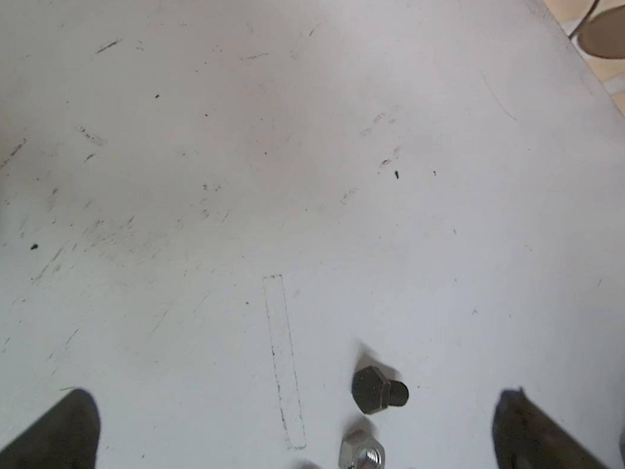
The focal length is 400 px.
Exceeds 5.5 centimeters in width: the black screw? no
